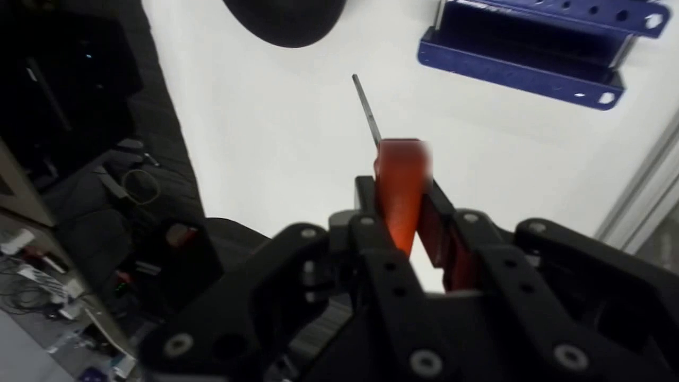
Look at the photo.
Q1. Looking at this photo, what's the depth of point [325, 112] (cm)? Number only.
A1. 55.1

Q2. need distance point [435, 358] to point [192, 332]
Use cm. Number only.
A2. 4.8

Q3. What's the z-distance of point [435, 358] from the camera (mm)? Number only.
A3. 69

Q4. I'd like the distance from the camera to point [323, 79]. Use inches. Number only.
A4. 20.5

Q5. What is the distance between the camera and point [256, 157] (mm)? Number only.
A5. 663

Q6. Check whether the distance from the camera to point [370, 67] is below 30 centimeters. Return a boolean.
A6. False

